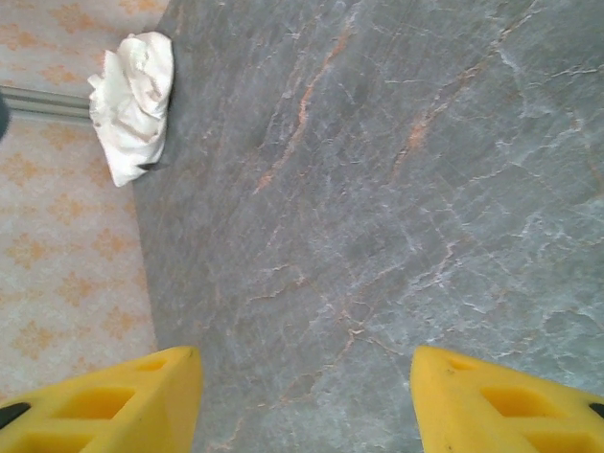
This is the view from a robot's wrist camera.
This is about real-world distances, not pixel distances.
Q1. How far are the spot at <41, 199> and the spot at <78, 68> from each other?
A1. about 230 mm

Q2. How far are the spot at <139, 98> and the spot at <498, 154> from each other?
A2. about 460 mm

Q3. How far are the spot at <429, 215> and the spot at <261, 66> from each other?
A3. about 224 mm

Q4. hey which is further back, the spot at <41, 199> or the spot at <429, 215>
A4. the spot at <41, 199>

